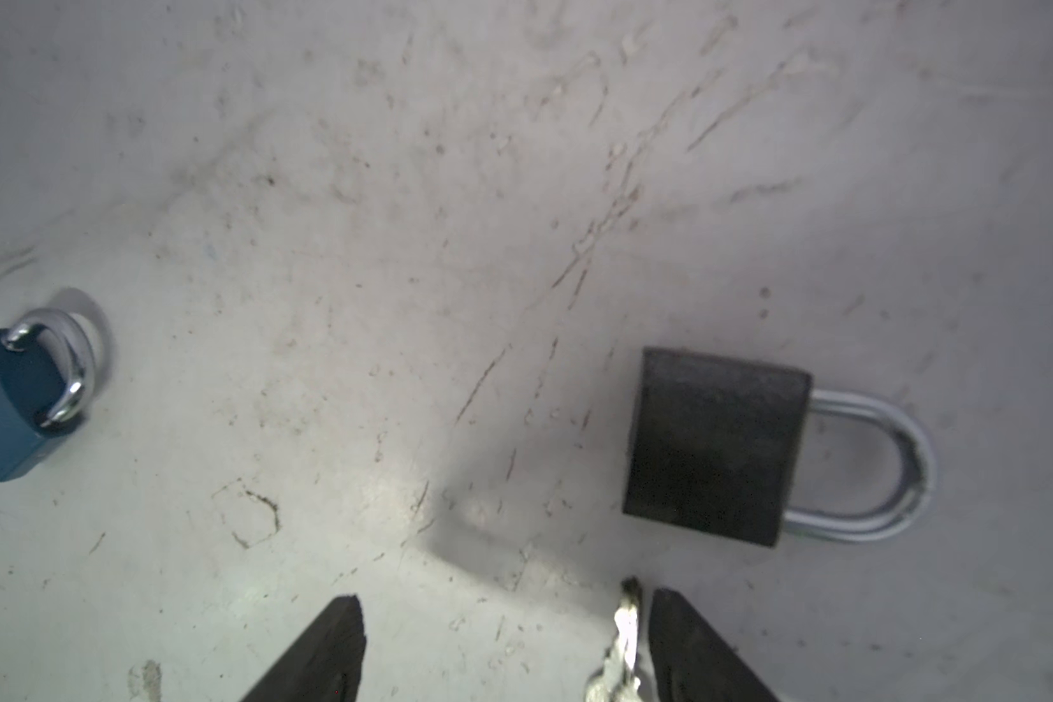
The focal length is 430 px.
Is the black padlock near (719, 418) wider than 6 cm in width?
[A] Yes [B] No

B

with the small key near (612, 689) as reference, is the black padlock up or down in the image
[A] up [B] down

A

